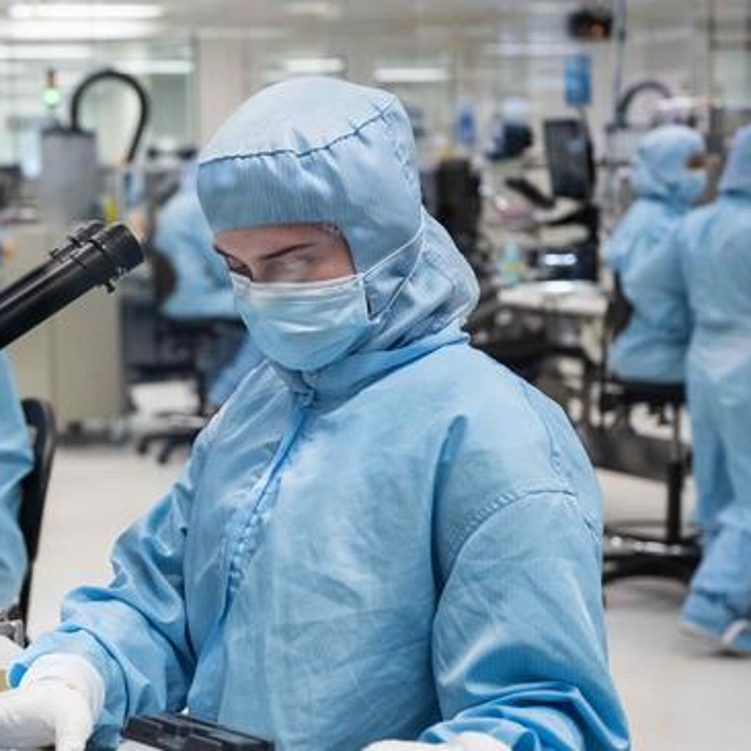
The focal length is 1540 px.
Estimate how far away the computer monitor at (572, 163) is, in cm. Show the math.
Edges: (566, 117), (572, 198)
Actual size ≈ 29.5 cm
Size in pixels = √((572 − 566)² + (198 − 117)²) = 81 px
Depth = focal length × actual size / size in pixels = 1540 × 29.5 / 81 = 560.9 cm
